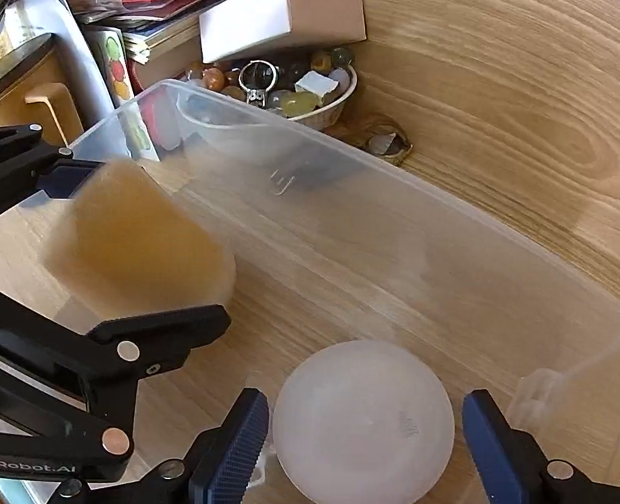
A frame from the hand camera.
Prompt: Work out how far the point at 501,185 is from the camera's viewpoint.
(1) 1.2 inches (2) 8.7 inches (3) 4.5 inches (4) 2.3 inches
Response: (2)

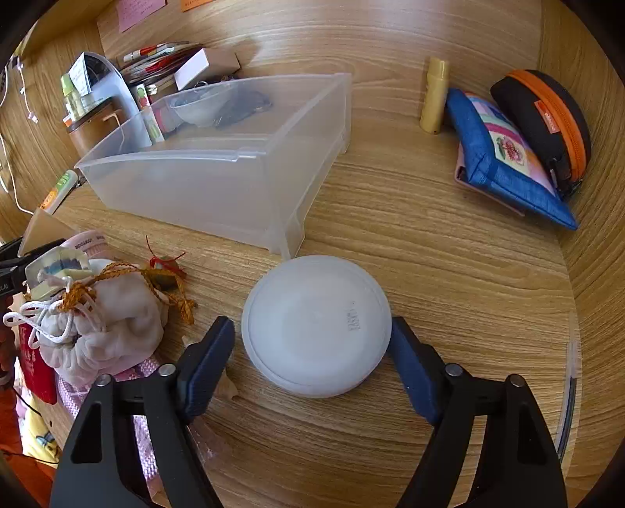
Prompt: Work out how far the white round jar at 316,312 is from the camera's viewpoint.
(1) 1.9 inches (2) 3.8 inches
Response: (2)

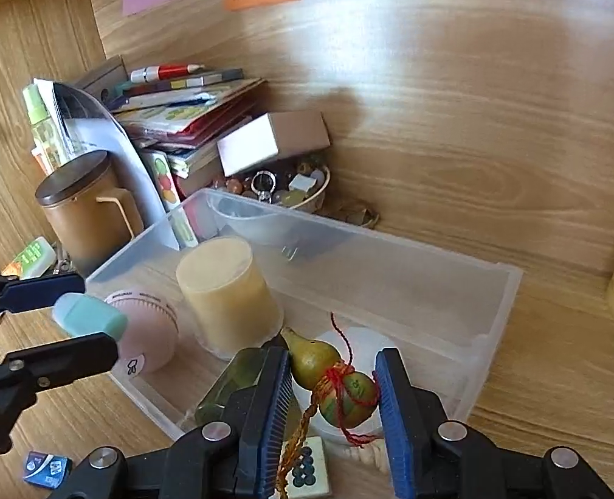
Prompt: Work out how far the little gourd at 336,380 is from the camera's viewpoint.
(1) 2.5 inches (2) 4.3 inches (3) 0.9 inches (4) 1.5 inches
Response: (2)

